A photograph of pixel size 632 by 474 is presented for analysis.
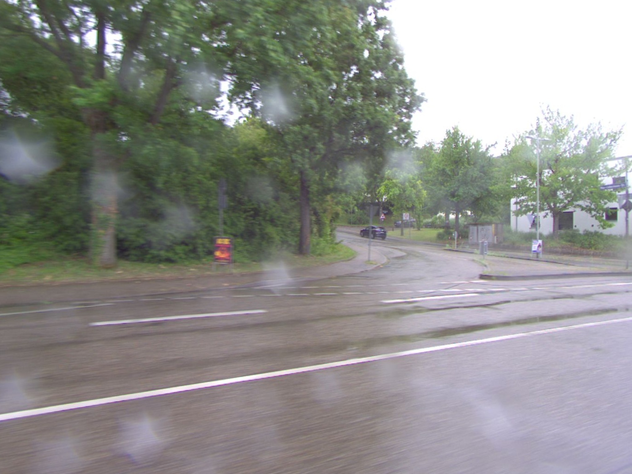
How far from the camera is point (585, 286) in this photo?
13.5 m

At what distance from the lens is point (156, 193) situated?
17.4 metres

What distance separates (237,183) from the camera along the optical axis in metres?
22.0

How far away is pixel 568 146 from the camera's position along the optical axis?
147 ft

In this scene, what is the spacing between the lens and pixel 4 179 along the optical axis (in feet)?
49.6

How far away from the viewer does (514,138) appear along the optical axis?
48602 mm

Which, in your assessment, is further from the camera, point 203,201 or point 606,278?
point 203,201

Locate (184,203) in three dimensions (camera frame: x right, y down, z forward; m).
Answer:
(-5.45, -1.34, 18.63)

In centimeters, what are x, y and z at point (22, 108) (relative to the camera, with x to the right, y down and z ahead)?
(-1211, -509, 1823)

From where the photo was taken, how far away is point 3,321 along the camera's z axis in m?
14.4

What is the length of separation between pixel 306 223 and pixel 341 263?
126 inches

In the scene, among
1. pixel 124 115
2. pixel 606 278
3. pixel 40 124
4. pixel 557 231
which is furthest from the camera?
pixel 557 231

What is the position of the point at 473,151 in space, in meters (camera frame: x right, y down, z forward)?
(17.91, -9.41, 52.61)

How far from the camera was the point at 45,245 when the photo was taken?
1544cm

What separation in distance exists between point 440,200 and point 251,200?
36902 millimetres

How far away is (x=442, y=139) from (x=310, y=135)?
3781 cm

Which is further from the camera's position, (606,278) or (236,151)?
(236,151)

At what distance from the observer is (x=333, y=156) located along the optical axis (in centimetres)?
2239

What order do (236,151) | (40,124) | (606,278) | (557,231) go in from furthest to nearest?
(557,231) → (236,151) → (40,124) → (606,278)

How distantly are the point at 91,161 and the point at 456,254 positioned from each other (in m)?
22.0

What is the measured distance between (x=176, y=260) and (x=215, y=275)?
352 cm

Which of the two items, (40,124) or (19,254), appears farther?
(40,124)

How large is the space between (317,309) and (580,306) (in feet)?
18.6
